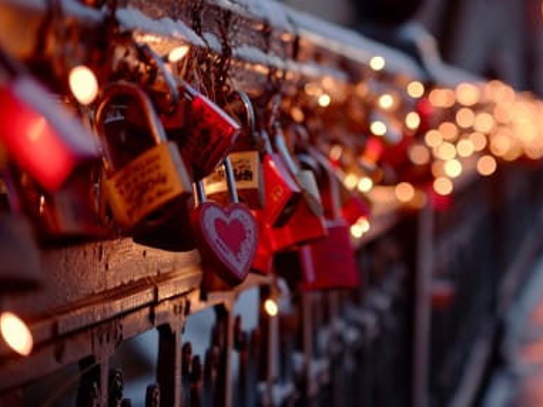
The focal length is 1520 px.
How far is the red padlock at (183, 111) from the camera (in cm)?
209.2
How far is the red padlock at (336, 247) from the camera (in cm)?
331.3
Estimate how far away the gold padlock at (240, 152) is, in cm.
251.6
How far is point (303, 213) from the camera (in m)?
2.809
